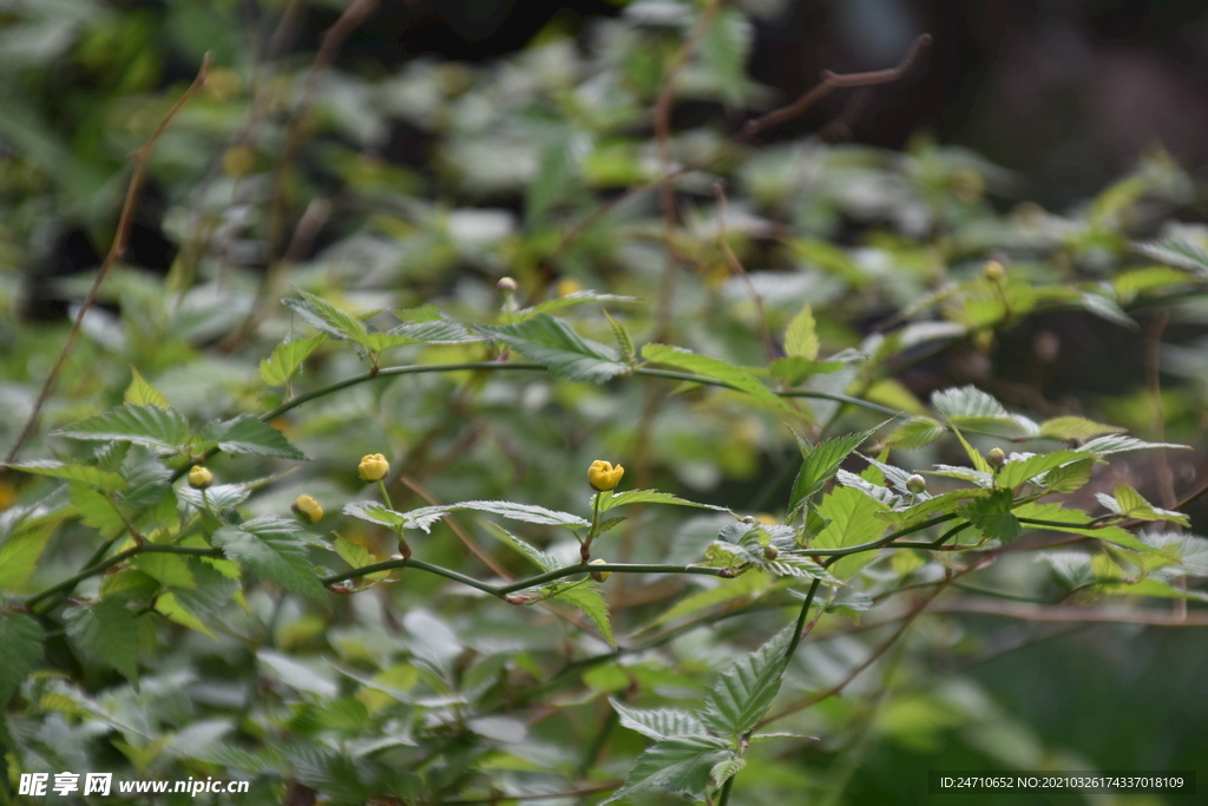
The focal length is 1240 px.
The bare twig at <740, 268> lies at a distance from the dry brown stick at <752, 131> of about 5 centimeters.
